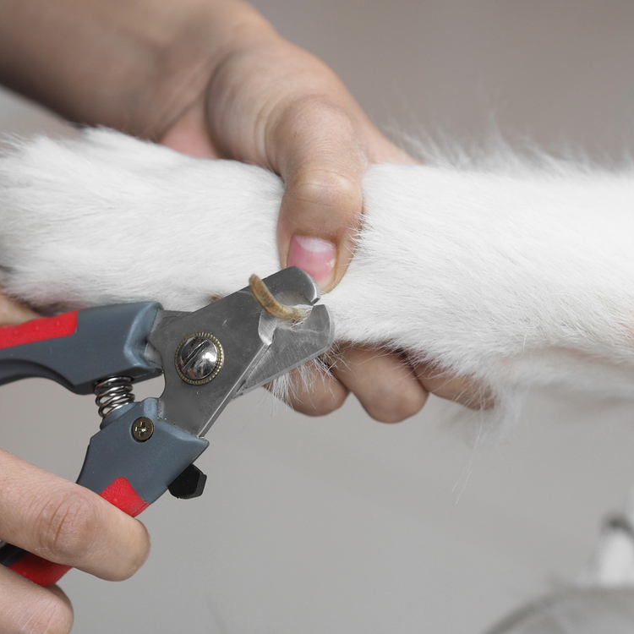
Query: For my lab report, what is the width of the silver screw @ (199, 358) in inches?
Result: 0.6
